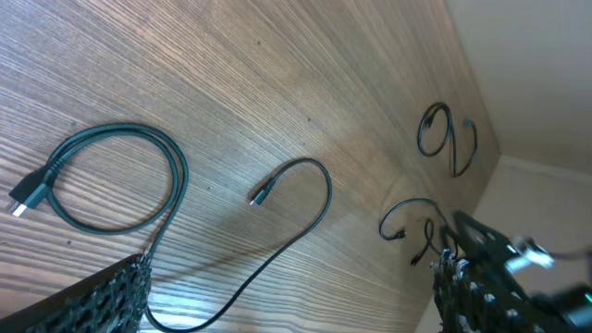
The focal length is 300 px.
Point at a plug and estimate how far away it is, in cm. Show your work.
Location: (30, 192)
Edges: (19, 182), (39, 202)
Span in the image = sqrt((39 - 19)^2 + (202 - 182)^2) = 28 px
True span: about 2.3 cm
Depth = focal length * true span / span in the image = 300 * 2.3 / 28 = 24.6 cm
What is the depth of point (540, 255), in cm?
46.6
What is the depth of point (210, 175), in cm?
34.3
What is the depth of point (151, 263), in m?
0.326
